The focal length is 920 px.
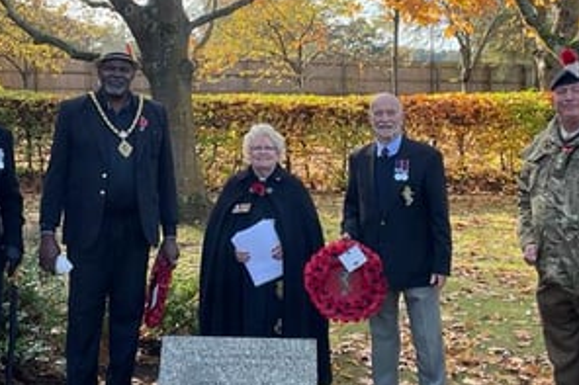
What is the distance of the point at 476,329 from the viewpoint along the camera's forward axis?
783cm

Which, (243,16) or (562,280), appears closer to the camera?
(562,280)

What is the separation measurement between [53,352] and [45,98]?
11496mm

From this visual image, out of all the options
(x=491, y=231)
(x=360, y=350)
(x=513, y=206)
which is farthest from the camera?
(x=513, y=206)

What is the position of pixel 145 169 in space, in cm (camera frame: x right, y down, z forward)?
(-82, -13, 521)

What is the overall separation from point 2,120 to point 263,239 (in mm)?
12083

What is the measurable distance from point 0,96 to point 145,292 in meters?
12.1

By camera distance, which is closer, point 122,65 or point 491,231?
point 122,65

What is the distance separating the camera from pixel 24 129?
16.5 meters

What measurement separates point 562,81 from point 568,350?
139cm

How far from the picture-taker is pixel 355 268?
5.17 m

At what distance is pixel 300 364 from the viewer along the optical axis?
5029 millimetres

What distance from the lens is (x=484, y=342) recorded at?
7.43 m

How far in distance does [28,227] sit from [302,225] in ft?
7.86

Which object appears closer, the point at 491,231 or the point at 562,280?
the point at 562,280

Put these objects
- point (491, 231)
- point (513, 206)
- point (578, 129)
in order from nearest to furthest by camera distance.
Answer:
point (578, 129) < point (491, 231) < point (513, 206)

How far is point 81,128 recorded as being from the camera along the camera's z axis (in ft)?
16.9

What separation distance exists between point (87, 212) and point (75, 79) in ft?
104

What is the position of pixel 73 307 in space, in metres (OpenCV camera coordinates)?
(-1.23, 0.65, 5.21)

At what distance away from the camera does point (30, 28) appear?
34.2ft

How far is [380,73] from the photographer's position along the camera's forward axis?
39.6 m

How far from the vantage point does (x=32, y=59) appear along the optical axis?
97.5 feet

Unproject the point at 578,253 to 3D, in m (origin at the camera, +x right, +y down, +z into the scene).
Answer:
(1.41, 0.29, 4.63)
